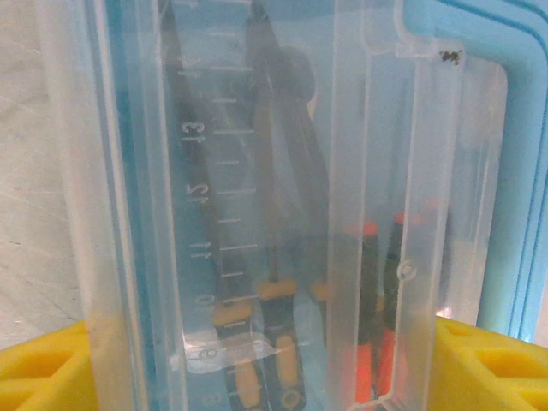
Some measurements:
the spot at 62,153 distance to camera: 15.0 centimetres
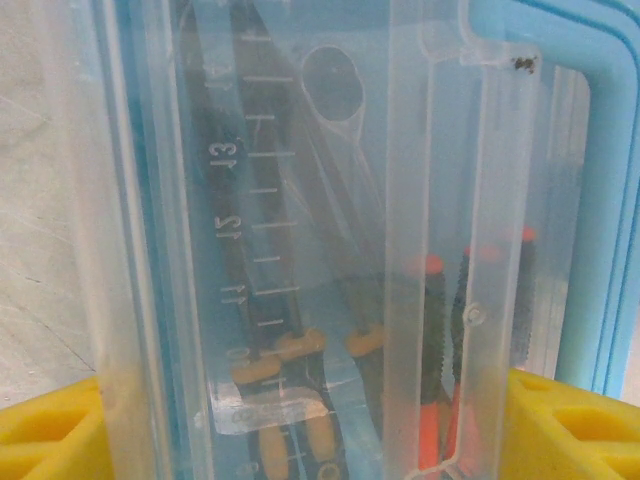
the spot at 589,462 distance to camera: 5.6 centimetres
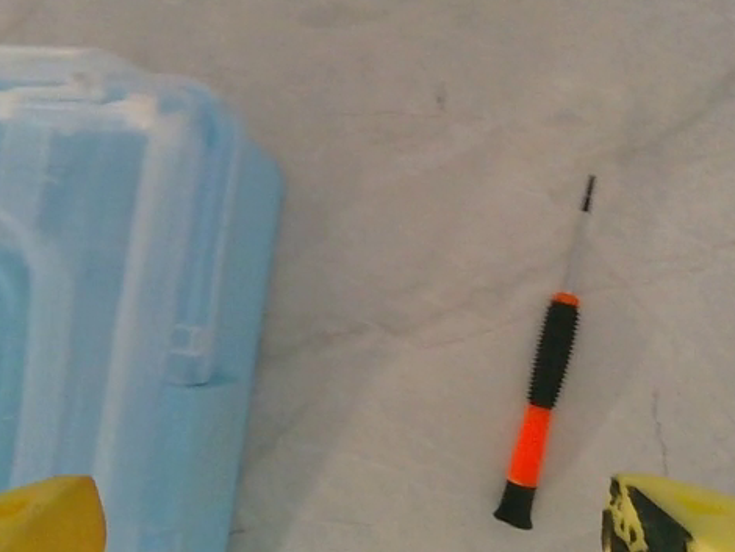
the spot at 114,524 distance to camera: 19.6 centimetres
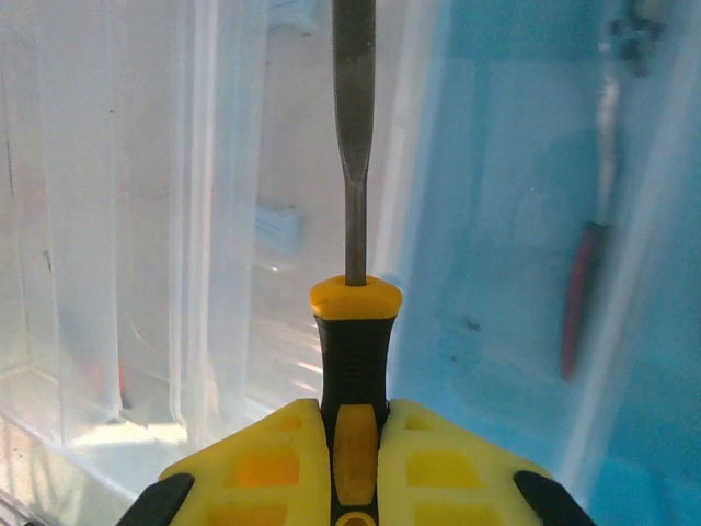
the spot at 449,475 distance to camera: 7.0 centimetres
